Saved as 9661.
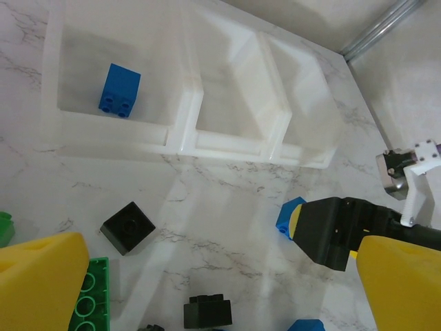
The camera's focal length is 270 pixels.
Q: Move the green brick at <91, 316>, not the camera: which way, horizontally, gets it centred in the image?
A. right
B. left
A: A
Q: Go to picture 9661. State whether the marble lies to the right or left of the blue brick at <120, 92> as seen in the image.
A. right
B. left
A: A
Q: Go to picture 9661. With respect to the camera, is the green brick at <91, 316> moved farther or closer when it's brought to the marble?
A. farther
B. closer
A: A
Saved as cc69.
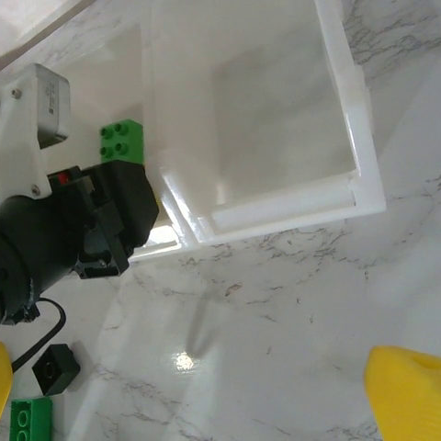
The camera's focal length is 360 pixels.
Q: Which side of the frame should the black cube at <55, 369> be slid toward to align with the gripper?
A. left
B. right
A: B
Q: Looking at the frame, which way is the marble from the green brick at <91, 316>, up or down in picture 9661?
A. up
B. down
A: A
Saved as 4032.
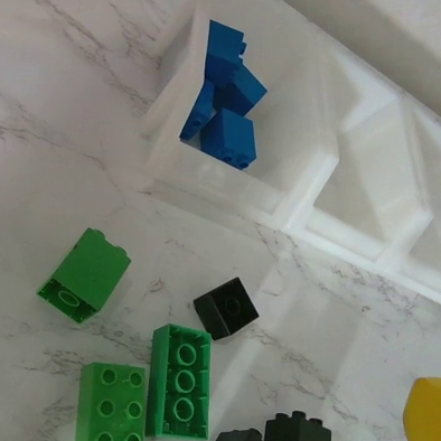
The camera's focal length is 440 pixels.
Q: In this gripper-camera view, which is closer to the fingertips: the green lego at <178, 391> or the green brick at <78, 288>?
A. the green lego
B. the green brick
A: B
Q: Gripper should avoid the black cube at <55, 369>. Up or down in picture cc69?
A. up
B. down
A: A
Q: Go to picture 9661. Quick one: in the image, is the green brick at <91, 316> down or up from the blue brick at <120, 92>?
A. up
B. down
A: B
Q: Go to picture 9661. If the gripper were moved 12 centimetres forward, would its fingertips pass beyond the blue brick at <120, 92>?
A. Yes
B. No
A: B
